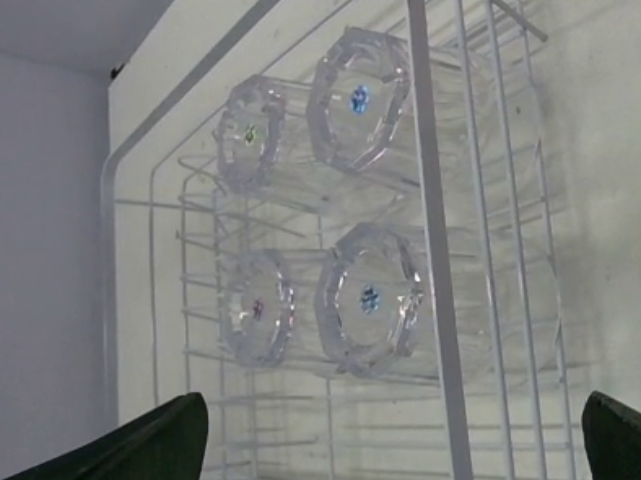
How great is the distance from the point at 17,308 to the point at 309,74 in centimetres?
57.1

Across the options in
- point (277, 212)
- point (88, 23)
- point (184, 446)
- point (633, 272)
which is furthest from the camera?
point (88, 23)

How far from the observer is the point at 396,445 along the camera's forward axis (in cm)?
40.4

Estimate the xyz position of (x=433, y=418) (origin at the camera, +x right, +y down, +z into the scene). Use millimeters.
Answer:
(70, 110, 382)

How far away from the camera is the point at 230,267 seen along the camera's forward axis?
24.57 inches

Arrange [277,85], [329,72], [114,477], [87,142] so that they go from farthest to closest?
[87,142] → [277,85] → [329,72] → [114,477]

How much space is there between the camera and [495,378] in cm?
34.4

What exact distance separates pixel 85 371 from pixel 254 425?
0.44 meters

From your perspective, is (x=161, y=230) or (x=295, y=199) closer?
(x=295, y=199)

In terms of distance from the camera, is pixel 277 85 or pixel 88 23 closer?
pixel 277 85

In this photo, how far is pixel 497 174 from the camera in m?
0.36

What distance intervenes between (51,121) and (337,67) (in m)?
0.78

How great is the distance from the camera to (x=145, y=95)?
2.851 ft

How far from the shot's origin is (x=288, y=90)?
0.36 m

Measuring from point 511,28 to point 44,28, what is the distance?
2.426 ft

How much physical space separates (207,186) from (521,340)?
432 mm

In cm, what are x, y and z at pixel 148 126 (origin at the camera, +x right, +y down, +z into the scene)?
(-12.9, -8.6, 51.8)

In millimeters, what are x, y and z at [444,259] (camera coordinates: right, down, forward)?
(47, 7, 236)

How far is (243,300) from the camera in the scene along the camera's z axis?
0.36m

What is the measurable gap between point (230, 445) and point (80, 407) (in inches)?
15.24

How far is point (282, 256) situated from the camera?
13.47 inches

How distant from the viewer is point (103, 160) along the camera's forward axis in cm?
100.5

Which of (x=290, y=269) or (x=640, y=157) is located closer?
(x=640, y=157)
